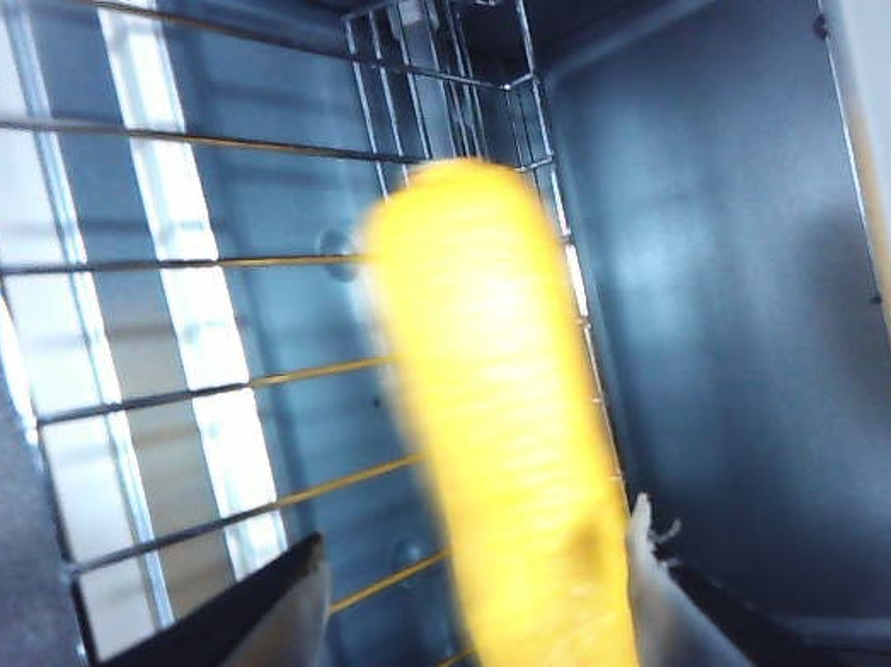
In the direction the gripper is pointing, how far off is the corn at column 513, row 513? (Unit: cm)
2.2 cm
